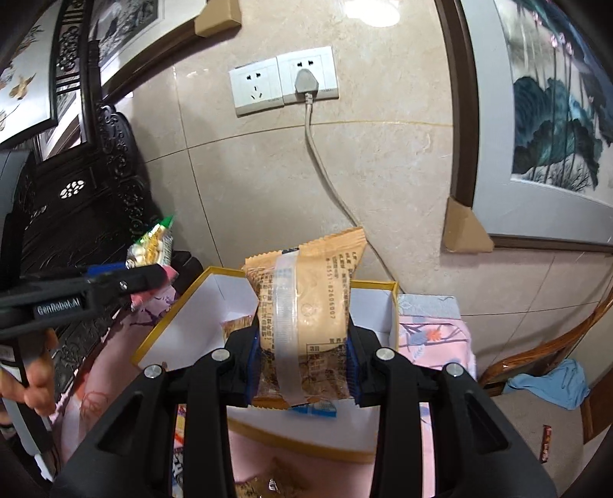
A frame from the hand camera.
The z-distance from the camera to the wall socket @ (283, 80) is 289 millimeters.
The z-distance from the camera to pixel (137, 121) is 380 millimeters.
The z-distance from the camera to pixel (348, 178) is 360 millimeters.
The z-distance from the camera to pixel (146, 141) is 405 millimeters.
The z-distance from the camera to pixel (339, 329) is 89 millimeters.
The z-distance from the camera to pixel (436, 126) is 275 millimeters.
